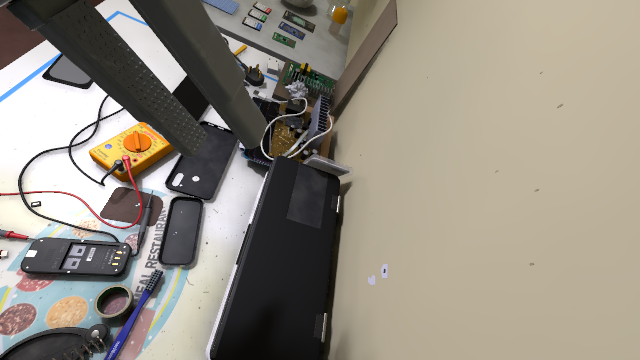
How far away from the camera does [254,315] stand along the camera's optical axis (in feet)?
0.947

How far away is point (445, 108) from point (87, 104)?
58.0 cm

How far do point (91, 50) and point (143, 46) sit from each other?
0.570 metres

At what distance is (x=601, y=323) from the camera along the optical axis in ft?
0.357

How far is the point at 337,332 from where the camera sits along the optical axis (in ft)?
1.030

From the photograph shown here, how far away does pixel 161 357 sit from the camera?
0.338 m

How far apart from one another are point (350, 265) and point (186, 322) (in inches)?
9.58

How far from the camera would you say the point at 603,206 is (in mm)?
121

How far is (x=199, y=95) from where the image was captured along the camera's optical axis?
56.0 cm

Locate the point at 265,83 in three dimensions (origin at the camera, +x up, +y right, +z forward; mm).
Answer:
(246, -139, 669)

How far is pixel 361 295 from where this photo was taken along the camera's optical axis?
0.291m

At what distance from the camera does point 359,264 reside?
12.57 inches

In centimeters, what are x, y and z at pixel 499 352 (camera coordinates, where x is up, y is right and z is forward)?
(-9.3, 9.7, 14.1)

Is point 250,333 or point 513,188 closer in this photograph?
point 513,188

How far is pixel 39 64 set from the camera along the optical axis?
470 mm

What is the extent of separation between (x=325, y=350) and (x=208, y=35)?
0.352 m

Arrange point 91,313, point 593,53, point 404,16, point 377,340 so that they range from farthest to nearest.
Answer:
point 404,16, point 91,313, point 377,340, point 593,53

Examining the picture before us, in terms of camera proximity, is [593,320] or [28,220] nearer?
[593,320]

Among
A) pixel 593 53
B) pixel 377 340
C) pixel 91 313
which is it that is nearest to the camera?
pixel 593 53

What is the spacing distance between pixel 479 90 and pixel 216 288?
41.9cm

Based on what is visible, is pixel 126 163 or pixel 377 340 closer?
pixel 377 340

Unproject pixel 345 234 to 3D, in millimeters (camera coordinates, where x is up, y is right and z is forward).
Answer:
(-81, 38, 390)

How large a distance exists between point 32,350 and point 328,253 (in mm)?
355
